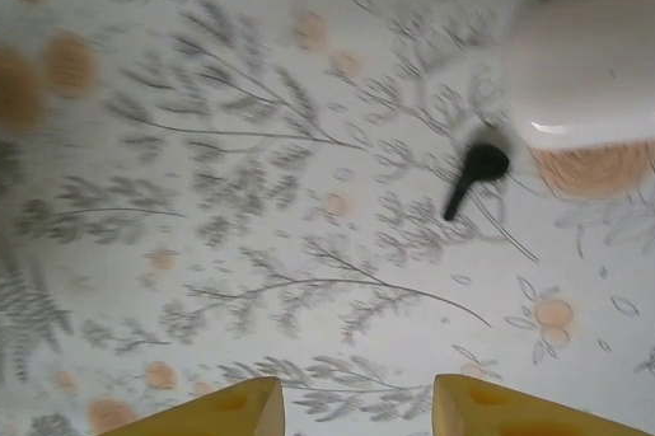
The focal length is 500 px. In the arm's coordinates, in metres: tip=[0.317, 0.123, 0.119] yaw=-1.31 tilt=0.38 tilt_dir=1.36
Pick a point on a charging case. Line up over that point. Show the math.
Charging case: at (621, 62)
Spot straight below the gripper: (447, 230)
Error right in the image ≈ 0.050 m
Error up in the image ≈ 0.061 m
Image right, in the arm's axes = (cos(yaw), sin(yaw)) = (cos(-1.31), sin(-1.31)) = (0.258, -0.966)
Image up, in the arm's axes = (-sin(yaw), cos(yaw)) = (0.966, 0.258)
Move = error right · image right + error up · image up = 0.050 · (0.258, -0.966) + 0.061 · (0.966, 0.258) = (0.072, -0.033) m
Goal = tip + move = (0.317, 0.123) + (0.072, -0.033) = (0.389, 0.090) m
Length of the move = √(0.072² + (-0.033)²) = 0.079 m
Lined up before moving (within 0.02 m)? 0.079 ≥ 0.02, so no
